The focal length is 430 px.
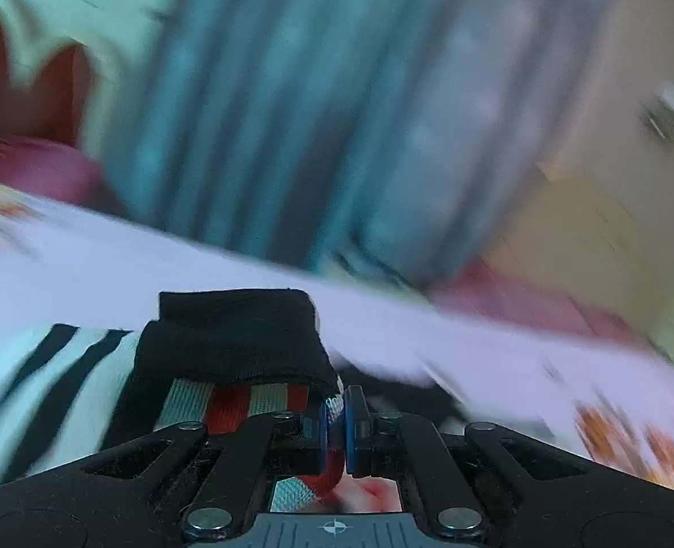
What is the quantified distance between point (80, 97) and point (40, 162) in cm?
27.2

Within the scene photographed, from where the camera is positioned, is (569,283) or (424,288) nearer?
(424,288)

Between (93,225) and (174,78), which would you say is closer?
(93,225)

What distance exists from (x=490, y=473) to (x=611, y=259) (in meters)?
2.28

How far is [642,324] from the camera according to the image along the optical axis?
216.1cm

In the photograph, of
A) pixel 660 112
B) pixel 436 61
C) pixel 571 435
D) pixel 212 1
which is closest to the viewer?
pixel 571 435

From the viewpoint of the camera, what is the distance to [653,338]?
7.369 feet

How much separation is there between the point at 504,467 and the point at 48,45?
1.71m

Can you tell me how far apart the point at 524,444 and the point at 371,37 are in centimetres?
146.9

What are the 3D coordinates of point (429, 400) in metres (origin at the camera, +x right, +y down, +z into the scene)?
(0.082, 0.111, 0.360)

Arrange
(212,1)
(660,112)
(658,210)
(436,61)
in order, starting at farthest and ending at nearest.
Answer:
1. (658,210)
2. (660,112)
3. (436,61)
4. (212,1)

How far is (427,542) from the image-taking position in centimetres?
5.4

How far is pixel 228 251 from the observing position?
4.985ft

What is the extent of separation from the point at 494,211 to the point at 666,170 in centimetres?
123.3

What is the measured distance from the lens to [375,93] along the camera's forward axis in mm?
1369

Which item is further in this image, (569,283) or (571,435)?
(569,283)

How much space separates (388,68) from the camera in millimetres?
1310

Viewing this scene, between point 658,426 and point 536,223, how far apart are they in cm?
136.3

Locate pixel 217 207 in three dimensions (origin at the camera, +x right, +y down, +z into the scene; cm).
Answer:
(-41.7, -23.4, 144.9)

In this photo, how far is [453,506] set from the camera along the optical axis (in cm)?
6.2

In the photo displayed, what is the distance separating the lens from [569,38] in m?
1.33

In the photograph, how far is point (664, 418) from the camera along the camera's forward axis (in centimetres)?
52.2

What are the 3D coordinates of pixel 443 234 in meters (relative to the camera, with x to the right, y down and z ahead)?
(0.400, -0.151, 1.577)
